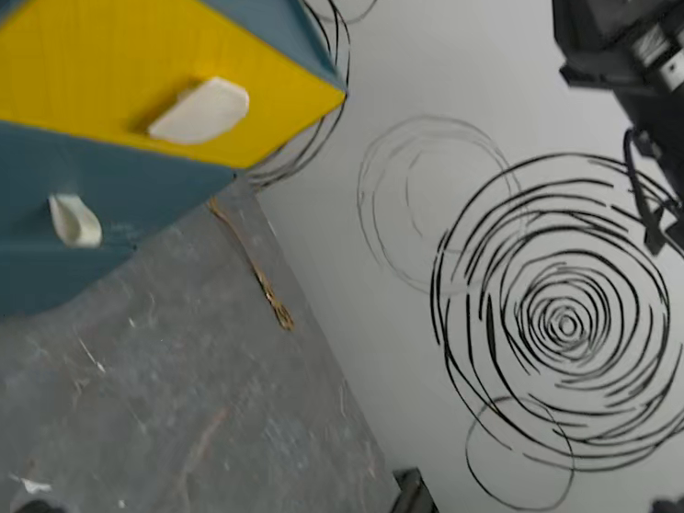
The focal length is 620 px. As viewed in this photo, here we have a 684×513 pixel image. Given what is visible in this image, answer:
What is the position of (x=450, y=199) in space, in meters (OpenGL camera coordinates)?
(0.129, 0.066, -0.727)

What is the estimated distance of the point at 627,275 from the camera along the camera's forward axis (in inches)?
26.58

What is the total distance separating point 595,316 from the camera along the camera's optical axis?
2.261ft

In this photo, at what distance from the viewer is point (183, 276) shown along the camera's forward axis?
0.53 m

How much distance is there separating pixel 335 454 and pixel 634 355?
0.34m

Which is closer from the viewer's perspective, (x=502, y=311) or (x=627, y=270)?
(x=627, y=270)

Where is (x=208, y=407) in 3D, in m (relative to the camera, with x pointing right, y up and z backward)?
(-0.099, -0.103, -0.483)

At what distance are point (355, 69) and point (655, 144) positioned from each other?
47.4cm

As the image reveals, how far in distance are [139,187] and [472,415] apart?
55.4cm

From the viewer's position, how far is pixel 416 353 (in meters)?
0.75

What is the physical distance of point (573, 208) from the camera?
0.69 meters

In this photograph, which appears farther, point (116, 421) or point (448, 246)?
point (448, 246)

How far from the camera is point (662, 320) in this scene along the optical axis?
0.67m

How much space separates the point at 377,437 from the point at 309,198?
285mm

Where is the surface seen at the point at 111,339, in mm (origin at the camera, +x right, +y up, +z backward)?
(-153, -49, -425)

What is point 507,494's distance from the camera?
0.73 m

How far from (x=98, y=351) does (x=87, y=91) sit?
0.800ft

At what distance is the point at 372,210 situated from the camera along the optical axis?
758 millimetres

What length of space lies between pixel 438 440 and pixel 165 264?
405 millimetres

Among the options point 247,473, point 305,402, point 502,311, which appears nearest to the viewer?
point 247,473

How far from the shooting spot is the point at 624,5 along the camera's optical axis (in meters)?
0.30

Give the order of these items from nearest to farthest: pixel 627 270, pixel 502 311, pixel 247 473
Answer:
pixel 247 473
pixel 627 270
pixel 502 311

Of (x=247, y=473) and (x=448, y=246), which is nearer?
(x=247, y=473)
